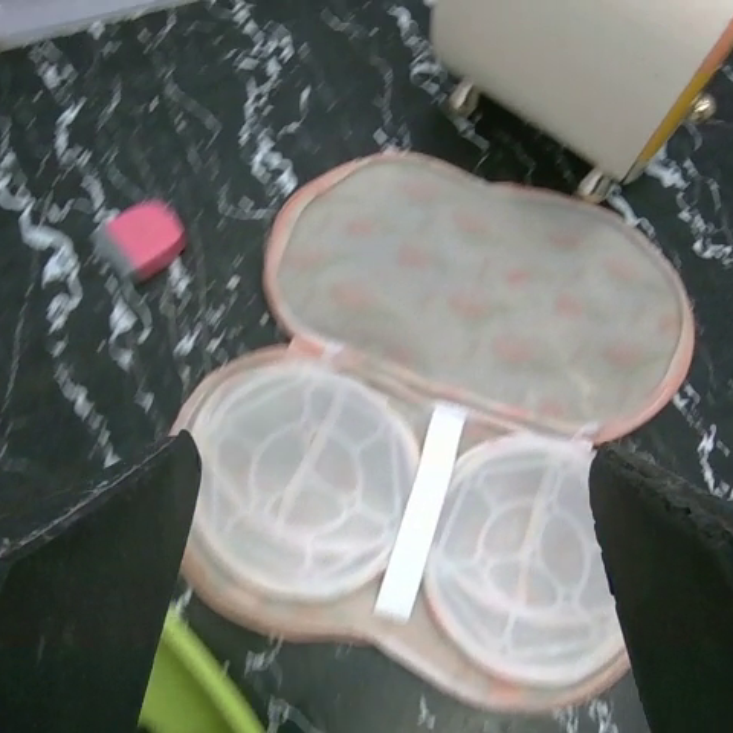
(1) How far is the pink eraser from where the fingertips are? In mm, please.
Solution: 367
